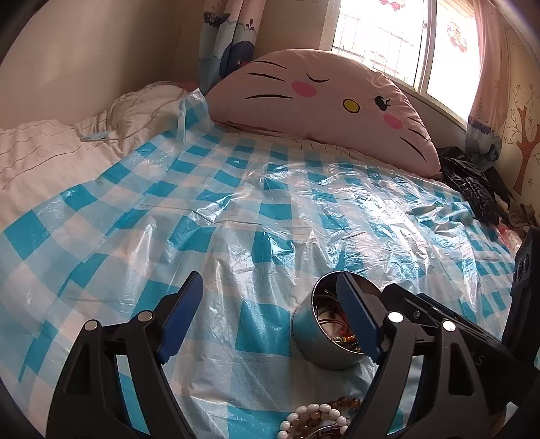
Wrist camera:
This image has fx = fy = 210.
Prompt: In terms of distance to the camera, which is greater: the spot at pixel (172, 164) or the pink cat-face cushion near (321, 101)?
Response: the pink cat-face cushion near (321, 101)

Prompt: Has the tin near (304, 328) got more than 8 cm of space between it and the camera? True or false?
Response: true

Prompt: Which is more close to camera, the spot at pixel (185, 104) or the spot at pixel (165, 172)?
Response: the spot at pixel (165, 172)

Prompt: Is the spot at pixel (354, 54) more remote from the camera than the spot at pixel (431, 124)? True or false?
Response: true

Prompt: Quick one: the spot at pixel (394, 86) or the spot at pixel (102, 306), which is farther out from the camera?
Response: the spot at pixel (394, 86)

